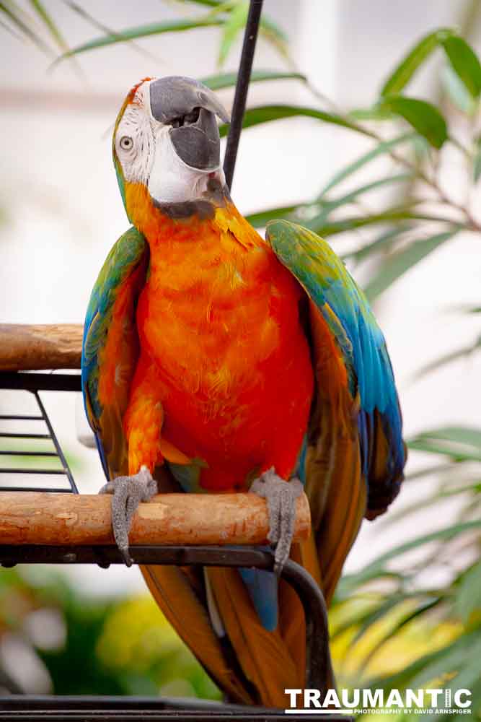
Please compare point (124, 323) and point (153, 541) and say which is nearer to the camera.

point (153, 541)

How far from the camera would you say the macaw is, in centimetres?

96.9cm

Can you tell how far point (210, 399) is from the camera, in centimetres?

97.4cm

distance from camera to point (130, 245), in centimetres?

97.7cm

